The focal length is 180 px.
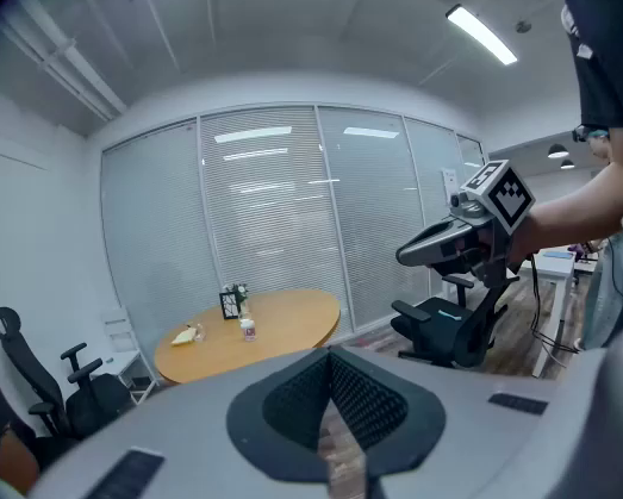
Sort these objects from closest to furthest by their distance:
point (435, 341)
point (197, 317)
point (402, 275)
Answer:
1. point (435, 341)
2. point (197, 317)
3. point (402, 275)

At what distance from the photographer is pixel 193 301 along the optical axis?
1.451 meters

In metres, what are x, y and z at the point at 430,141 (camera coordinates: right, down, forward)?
(1.546, -1.454, 1.876)

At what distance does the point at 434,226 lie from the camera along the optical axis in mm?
238

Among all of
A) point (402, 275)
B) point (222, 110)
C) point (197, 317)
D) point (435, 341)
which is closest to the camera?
point (435, 341)

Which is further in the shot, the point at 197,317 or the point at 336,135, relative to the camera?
the point at 336,135

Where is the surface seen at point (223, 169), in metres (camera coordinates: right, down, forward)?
(-0.785, -0.707, 1.447)

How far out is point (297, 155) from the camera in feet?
5.137

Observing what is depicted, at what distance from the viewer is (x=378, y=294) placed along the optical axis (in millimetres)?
1801

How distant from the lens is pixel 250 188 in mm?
1504

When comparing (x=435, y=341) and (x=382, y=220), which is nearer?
(x=435, y=341)

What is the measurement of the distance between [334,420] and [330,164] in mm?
2248

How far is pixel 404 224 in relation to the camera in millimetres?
1821

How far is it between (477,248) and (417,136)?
8.057 feet

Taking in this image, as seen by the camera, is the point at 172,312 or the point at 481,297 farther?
the point at 481,297

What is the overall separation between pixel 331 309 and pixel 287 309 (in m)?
0.273

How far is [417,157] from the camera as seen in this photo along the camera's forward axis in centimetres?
183.1

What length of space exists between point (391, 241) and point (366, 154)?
0.961 meters

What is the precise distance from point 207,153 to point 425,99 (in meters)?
2.913

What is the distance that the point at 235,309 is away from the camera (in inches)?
38.26

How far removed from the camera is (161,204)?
53.49 inches

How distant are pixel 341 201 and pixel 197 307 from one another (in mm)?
1668

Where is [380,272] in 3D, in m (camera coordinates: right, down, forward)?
(0.724, 0.238, 1.789)
